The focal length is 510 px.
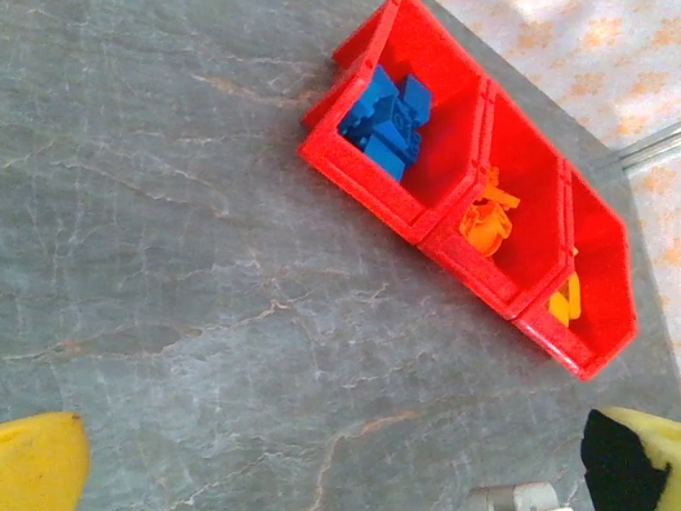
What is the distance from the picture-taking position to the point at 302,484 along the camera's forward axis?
0.978ft

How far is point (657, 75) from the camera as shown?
77.1cm

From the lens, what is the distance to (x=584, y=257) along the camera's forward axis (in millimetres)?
566

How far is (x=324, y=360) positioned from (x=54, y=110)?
8.69 inches

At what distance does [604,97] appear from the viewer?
0.813 meters

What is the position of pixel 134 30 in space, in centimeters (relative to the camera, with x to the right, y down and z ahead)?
(-13.6, -14.9, 32.7)

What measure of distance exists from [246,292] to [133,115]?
0.129m

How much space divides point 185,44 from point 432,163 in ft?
0.705

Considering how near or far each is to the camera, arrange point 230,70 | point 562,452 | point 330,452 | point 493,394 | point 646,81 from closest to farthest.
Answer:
point 330,452 → point 230,70 → point 493,394 → point 562,452 → point 646,81

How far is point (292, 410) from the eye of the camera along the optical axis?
310 millimetres

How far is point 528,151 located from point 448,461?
1.000 feet

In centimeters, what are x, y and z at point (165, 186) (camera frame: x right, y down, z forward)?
(-10.6, -4.2, 30.4)

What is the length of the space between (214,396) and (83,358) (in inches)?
2.87

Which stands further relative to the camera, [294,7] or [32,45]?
[294,7]

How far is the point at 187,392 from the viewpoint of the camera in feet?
0.893

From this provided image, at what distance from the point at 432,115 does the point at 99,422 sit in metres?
0.379

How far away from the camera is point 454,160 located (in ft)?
1.333

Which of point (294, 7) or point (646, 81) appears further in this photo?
point (646, 81)

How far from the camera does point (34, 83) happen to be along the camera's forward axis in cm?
27.2

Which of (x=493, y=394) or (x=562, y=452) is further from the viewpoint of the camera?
(x=562, y=452)

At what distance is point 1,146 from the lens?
0.822 ft

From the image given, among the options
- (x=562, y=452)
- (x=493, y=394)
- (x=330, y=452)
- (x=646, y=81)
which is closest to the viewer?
(x=330, y=452)

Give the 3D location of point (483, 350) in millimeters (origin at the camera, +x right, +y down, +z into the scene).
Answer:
(126, 84, 452)
